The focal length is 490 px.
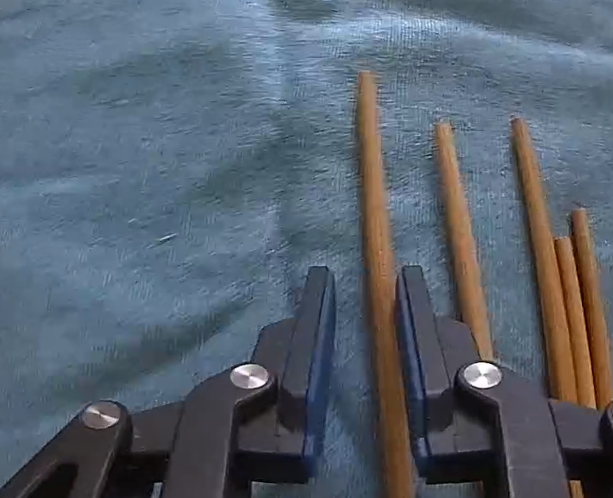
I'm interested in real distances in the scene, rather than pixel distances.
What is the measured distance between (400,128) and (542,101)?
5.5 cm

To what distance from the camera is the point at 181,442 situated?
0.070 metres

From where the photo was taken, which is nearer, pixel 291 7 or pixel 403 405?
pixel 403 405

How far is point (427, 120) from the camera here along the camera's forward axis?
0.486 feet

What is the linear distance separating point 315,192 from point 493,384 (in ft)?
0.268

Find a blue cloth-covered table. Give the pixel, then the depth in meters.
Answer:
(132, 120), 0.146 meters

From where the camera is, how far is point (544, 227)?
0.137 meters

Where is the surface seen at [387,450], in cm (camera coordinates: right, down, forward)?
(2.0, 5.7, 12.6)

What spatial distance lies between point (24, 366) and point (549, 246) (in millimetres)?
163

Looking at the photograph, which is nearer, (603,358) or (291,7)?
(603,358)

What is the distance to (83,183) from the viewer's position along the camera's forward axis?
14.1 cm

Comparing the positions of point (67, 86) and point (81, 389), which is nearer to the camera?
point (81, 389)

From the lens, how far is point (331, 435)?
12.8cm

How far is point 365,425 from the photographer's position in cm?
12.8

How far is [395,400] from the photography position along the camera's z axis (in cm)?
12.7

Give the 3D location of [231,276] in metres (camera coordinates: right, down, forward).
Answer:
(-0.021, 0.008, 0.137)

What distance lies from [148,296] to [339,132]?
76 mm

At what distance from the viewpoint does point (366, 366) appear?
13.2 centimetres
